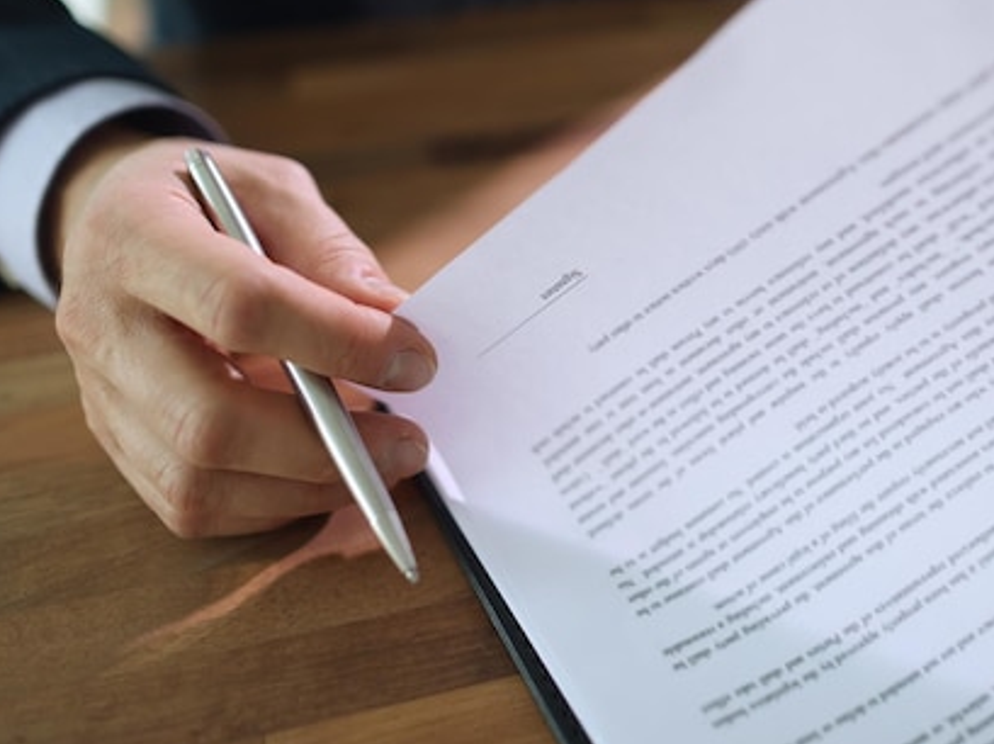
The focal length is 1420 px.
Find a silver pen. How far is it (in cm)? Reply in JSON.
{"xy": [317, 387], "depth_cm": 38.7}
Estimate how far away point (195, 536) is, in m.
0.409
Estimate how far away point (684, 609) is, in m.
0.365
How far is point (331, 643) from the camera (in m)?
0.388
